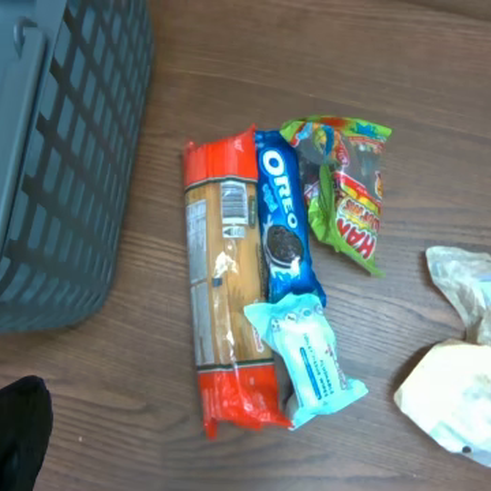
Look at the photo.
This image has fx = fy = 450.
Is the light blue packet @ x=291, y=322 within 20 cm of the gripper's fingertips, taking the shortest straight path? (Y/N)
N
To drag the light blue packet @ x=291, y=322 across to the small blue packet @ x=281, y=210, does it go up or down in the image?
Up
